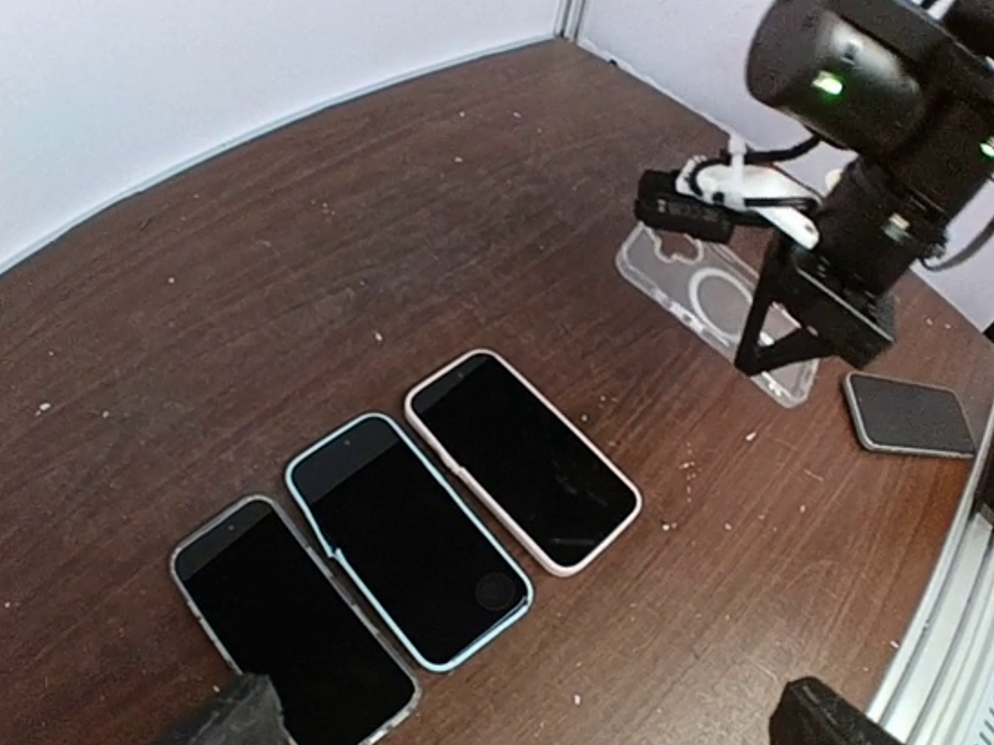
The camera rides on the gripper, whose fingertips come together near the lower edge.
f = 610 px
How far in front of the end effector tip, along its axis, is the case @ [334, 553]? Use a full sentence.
The forward distance from the fingertips along the tool axis to the case @ [334, 553] is 0.193 meters.

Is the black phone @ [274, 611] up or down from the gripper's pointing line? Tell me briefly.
Move down.

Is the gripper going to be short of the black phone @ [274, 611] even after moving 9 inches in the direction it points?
no

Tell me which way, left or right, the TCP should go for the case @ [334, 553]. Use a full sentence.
Relative to the end effector, the case @ [334, 553] falls on the left.

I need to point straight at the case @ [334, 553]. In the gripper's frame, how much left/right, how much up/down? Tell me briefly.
Move 0.106 meters left and 0.120 meters down.

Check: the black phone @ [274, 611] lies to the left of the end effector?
yes

